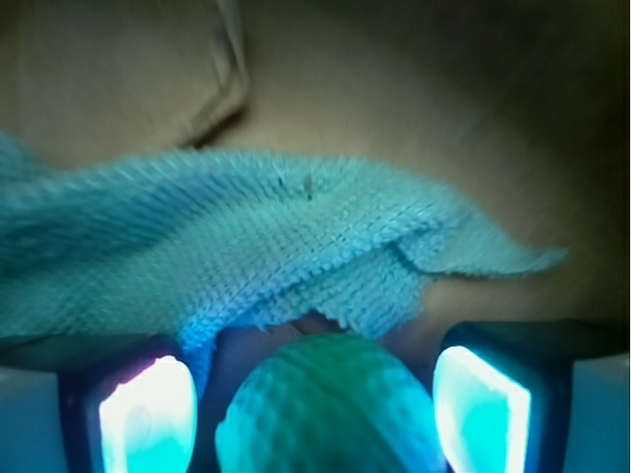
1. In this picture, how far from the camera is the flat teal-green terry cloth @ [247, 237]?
7.0 centimetres
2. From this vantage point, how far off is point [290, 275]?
7.2 centimetres
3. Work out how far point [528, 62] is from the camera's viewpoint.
7.0 centimetres
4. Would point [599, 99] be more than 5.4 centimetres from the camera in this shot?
yes
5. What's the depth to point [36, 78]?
7.0 centimetres
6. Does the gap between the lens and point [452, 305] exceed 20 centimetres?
no
